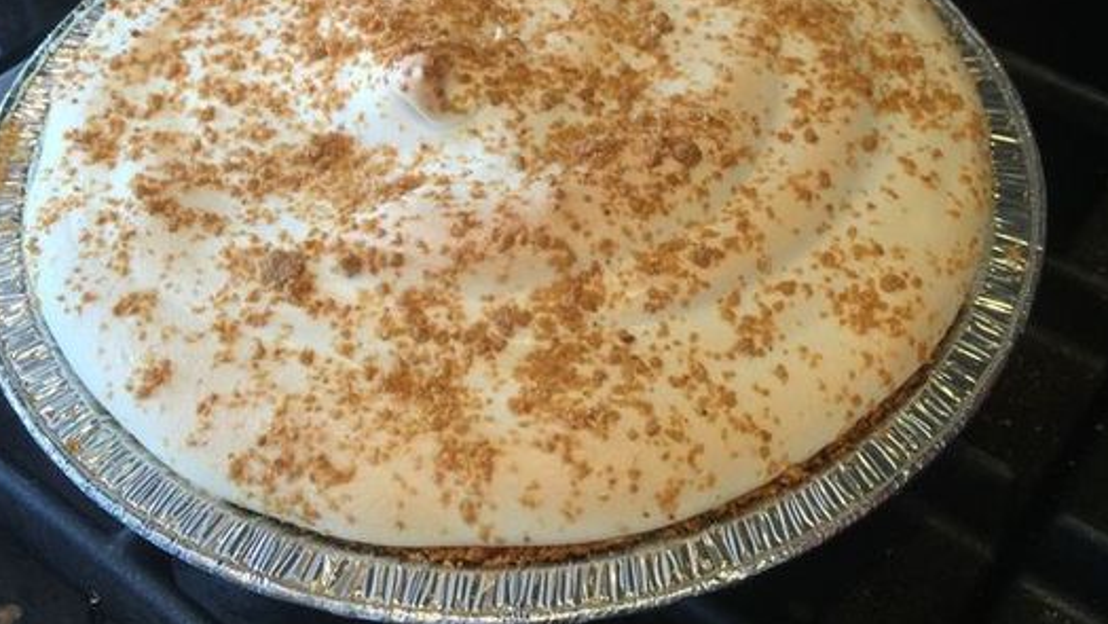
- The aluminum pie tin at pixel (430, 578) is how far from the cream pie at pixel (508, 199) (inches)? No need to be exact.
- 3 inches
